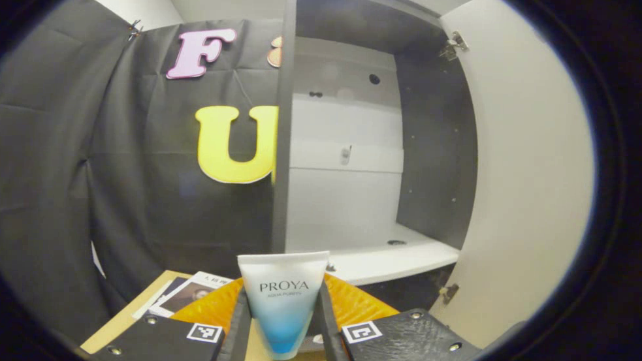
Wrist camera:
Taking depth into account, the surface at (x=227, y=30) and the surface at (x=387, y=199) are 1.105 meters apart.
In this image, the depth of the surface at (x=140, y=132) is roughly 0.569 meters.
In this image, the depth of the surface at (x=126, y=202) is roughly 0.536 meters.
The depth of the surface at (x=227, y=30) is 0.692 meters.
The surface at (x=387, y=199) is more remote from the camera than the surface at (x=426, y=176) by 0.110 meters.
